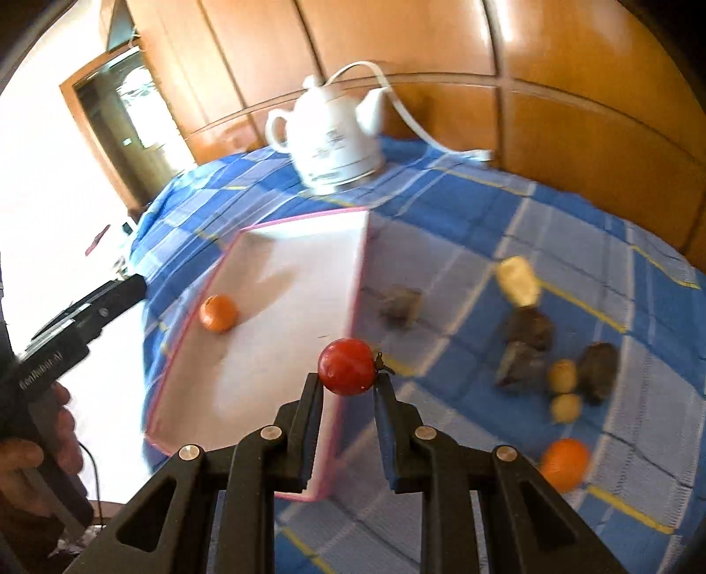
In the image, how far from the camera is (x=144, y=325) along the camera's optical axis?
32.3 cm

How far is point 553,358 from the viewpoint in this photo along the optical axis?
177 millimetres

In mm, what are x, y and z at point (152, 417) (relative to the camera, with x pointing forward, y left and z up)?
(200, 192, -106)

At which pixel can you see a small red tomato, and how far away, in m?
(347, 365), 0.106 m

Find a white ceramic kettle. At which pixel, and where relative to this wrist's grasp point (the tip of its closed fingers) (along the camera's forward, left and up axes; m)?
(333,146), offset (0.217, 0.021, 0.273)

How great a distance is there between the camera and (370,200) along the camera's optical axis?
36.2cm

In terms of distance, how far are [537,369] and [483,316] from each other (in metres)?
0.079

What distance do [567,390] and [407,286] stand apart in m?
0.174

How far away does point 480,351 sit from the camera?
0.201m

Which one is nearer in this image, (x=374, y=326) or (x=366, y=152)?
(x=374, y=326)

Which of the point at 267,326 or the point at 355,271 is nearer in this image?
the point at 355,271

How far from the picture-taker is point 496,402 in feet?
0.567

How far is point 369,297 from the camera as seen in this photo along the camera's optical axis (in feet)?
0.850

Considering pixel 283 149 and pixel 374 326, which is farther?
pixel 283 149

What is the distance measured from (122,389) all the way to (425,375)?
405 mm

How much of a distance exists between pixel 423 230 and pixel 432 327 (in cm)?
13.0

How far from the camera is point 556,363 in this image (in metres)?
0.160

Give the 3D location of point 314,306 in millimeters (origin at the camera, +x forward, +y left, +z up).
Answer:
(265, 32, 2)

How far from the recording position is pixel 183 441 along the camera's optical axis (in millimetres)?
206
